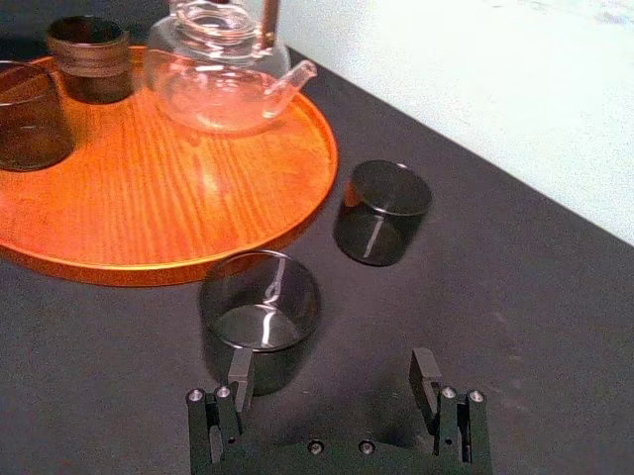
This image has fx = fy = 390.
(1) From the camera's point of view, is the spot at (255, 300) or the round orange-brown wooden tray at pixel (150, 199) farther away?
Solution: The round orange-brown wooden tray at pixel (150, 199).
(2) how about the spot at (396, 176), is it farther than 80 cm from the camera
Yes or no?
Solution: No.
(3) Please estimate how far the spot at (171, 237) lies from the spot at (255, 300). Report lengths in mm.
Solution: Around 82 mm.
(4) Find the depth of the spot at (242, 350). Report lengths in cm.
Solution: Around 17.2 cm.
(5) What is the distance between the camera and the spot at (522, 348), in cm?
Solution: Around 28.3 cm.
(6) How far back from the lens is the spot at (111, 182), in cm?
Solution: Around 31.7 cm.
